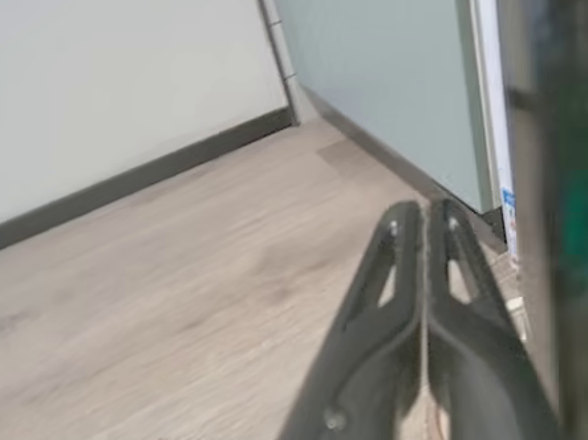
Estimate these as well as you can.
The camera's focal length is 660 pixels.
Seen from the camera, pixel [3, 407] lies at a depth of 87 centimetres.
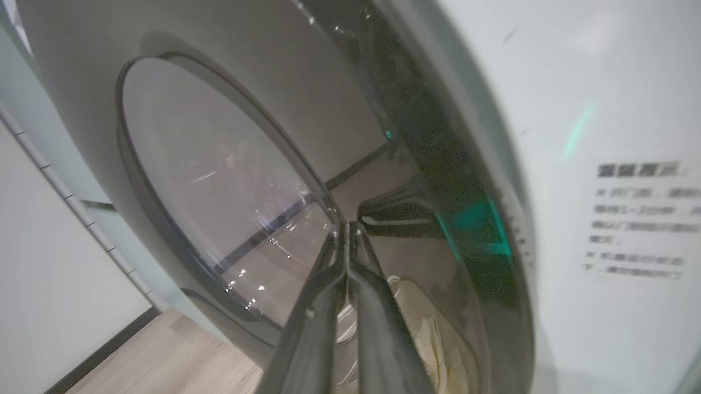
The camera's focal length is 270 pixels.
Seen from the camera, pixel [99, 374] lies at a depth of 71 centimetres.
